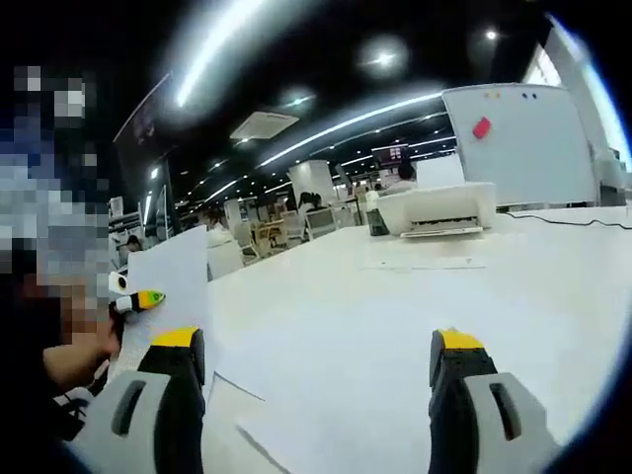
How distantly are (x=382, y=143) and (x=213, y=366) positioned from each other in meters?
5.767

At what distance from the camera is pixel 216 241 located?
201.6 centimetres

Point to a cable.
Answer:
(563, 221)

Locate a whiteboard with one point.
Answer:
(513, 138)

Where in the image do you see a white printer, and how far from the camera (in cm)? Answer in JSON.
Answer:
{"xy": [439, 208], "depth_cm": 58.8}

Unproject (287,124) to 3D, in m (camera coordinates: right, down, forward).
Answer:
(-0.509, -2.034, 3.251)

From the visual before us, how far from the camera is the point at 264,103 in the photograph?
2.618 metres

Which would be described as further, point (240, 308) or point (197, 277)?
point (240, 308)

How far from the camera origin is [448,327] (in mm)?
191

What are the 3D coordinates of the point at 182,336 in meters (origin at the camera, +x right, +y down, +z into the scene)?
(-0.068, 0.048, 0.080)

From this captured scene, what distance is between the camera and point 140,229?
125.91 inches

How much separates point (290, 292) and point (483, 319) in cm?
35.5

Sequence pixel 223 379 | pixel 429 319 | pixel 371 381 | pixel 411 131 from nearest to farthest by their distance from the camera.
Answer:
pixel 371 381, pixel 223 379, pixel 429 319, pixel 411 131

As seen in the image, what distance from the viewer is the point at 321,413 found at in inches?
5.14

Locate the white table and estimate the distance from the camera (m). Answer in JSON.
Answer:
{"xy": [396, 295], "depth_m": 0.306}

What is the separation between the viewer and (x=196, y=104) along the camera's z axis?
6.675ft

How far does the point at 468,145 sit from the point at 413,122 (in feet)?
15.635

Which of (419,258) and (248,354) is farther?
(419,258)

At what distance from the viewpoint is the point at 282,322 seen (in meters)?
0.307

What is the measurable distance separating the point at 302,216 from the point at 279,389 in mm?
3315

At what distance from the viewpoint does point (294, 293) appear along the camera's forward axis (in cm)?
41.5
